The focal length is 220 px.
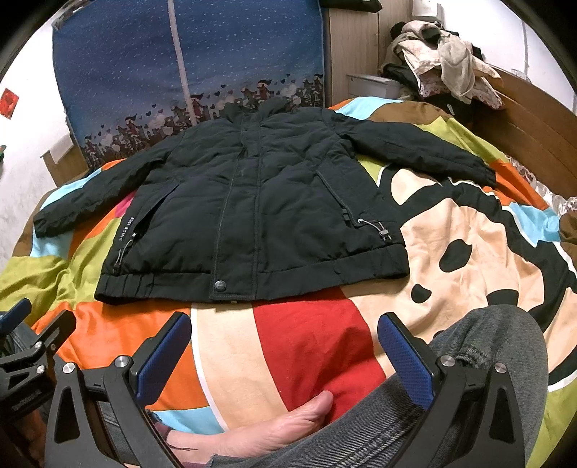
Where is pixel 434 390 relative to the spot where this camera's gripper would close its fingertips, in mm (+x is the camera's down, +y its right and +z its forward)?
(14, 53, -73)

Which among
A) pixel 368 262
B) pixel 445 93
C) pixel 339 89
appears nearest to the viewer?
pixel 368 262

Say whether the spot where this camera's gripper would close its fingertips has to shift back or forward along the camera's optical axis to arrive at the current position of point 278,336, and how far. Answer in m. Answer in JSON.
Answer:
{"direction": "forward", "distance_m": 0.089}

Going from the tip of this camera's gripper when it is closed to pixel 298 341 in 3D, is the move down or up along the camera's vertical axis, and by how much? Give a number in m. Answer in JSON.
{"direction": "down", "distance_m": 0.055}

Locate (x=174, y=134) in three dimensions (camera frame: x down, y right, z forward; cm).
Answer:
(-61.8, -58.2, 94.5)

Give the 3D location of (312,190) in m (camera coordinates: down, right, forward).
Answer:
(-0.101, 0.044, 0.360)

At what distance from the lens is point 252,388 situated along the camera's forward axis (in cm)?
18.9

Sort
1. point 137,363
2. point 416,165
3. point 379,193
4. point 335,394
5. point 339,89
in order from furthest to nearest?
point 339,89
point 416,165
point 379,193
point 335,394
point 137,363

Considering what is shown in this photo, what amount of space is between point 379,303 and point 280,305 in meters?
0.116

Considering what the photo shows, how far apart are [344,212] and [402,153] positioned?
298mm

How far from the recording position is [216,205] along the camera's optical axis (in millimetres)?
341

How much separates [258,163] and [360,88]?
1.089 meters

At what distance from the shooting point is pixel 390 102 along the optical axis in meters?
0.624

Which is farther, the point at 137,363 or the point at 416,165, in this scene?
the point at 416,165

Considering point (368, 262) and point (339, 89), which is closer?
point (368, 262)

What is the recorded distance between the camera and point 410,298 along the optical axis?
0.810 ft

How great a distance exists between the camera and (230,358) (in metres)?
0.206

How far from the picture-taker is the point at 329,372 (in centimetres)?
20.1

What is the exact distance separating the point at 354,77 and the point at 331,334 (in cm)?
142.3

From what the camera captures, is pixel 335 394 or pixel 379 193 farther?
pixel 379 193

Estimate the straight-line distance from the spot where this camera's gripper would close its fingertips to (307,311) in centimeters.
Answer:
11.1

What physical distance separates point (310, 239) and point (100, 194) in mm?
544

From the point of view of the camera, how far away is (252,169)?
1.341 feet

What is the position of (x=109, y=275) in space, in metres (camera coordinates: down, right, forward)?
(0.035, -0.255, 0.248)

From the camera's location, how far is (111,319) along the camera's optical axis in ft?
0.791

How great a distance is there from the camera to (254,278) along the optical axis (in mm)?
261

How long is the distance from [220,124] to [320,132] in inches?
12.51
